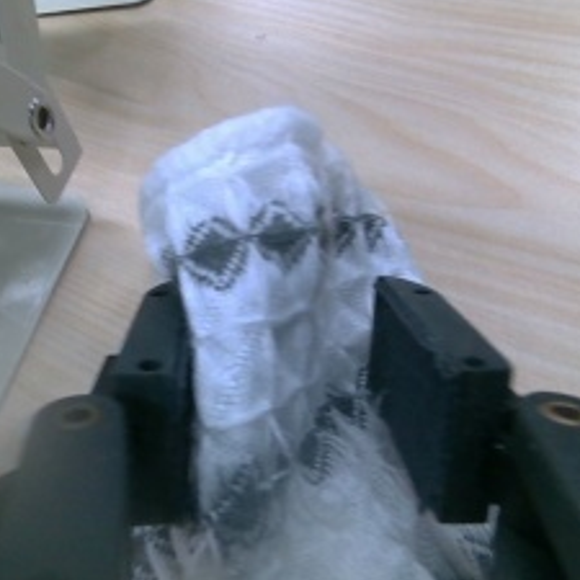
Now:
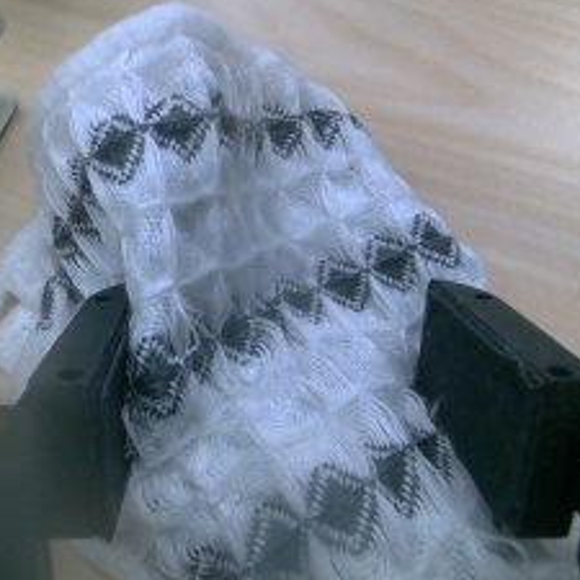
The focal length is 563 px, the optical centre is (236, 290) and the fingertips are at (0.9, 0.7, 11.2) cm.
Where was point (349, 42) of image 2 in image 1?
[391, 145]
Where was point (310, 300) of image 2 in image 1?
[353, 407]
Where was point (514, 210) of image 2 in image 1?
[552, 314]
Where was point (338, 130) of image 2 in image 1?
[382, 235]
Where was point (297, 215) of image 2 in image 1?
[345, 318]
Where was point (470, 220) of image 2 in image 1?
[512, 325]
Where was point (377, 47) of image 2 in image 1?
[418, 150]
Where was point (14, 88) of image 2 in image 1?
[85, 197]
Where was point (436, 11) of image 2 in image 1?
[472, 112]
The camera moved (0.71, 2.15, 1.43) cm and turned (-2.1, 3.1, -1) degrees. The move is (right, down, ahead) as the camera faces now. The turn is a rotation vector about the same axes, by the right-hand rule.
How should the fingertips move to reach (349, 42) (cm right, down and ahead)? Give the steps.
Same point in image 1: (391, 145)
Lens distortion: small
With the camera's turn undone = (391, 145) rotated by (2.1, -3.1, 1) degrees = (363, 127)
Parallax in y = 127 - 42 = 85 px
Pixels from centre = 127 - 290 = -163 px
Depth = (focal length * move down - pixels from centre * move ahead) / parallax = (563 * 2.15 - (-163) * 1.43) / 85 = (1210.45 - (-233.09)) / 85 = 1443.54 / 85 = 17.0 cm
Right of the camera = (x - centre x) * depth / focal length = (349 - 236) * 17.0 / 563 = 3.4 cm
Down from the camera = (y - centre y) * depth / focal length = (42 - 290) * 17.0 / 563 = -7.5 cm
Offset = (right, down, depth) - fingertips = (3.4, -7.5, 17.0) - (0.9, 0.7, 11.2) = (2.5, -8.2, 5.8) cm
Between the fingers? no
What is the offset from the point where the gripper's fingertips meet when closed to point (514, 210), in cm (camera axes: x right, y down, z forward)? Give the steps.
Same point in image 1: (552, 314)
Lens distortion: small
With the camera's turn undone = (552, 314) rotated by (2.1, -3.1, 1) degrees = (513, 298)
Parallax in y = 298 - 210 = 88 px
Pixels from centre = 298 - 290 = 8 px
Depth = (focal length * move down - pixels from centre * move ahead) / parallax = (563 * 2.15 - 8 * 1.43) / 88 = (1210.45 - 11.44) / 88 = 1199.01 / 88 = 13.6 cm
Right of the camera = (x - centre x) * depth / focal length = (514 - 236) * 13.6 / 563 = 6.7 cm
Down from the camera = (y - centre y) * depth / focal length = (210 - 290) * 13.6 / 563 = -1.9 cm
Offset = (right, down, depth) - fingertips = (6.7, -1.9, 13.6) - (0.9, 0.7, 11.2) = (5.8, -2.6, 2.4) cm
Between the fingers? no
